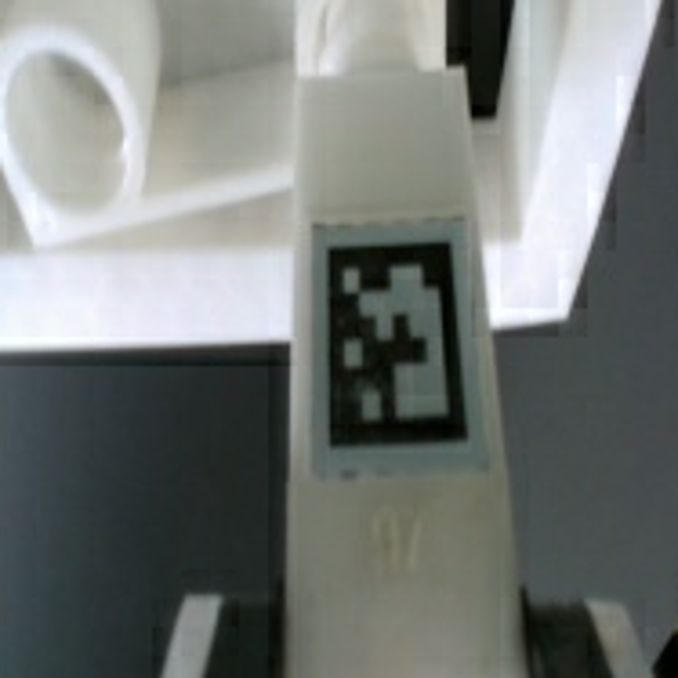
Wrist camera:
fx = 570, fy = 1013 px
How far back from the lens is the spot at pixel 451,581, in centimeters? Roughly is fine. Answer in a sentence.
The depth of the spot at pixel 451,581 is 7cm.

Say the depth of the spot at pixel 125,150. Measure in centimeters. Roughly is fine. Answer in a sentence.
The spot at pixel 125,150 is at a depth of 14cm.

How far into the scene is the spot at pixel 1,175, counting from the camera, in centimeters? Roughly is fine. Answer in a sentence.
Relative to the camera, the spot at pixel 1,175 sits at a depth of 15cm.

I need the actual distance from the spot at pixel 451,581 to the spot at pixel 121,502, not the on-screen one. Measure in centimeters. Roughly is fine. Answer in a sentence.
In the real scene, the spot at pixel 451,581 and the spot at pixel 121,502 are separated by 20cm, point to point.

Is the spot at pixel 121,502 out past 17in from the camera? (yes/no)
No

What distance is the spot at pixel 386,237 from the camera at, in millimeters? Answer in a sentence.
The spot at pixel 386,237 lies at roughly 86mm from the camera.

